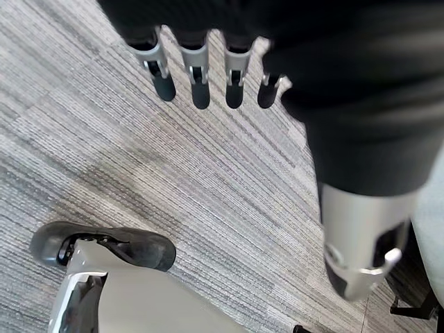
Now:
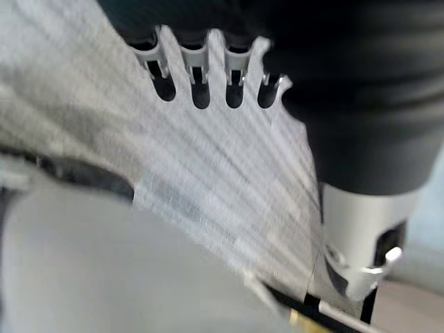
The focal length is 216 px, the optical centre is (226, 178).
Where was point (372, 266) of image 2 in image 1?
on the gripper
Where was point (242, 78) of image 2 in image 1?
on the gripper
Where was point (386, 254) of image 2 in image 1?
on the gripper
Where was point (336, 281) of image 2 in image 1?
on the gripper
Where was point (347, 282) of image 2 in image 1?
on the gripper
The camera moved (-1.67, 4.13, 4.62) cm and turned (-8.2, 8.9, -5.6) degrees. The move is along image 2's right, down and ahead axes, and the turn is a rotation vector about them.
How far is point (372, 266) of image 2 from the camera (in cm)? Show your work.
In image 1: it moves with the camera, so can't triangulate
Depth by eye ≈ 8.1 cm
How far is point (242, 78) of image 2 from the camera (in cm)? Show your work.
In image 1: it moves with the camera, so can't triangulate
Depth by eye ≈ 14.8 cm
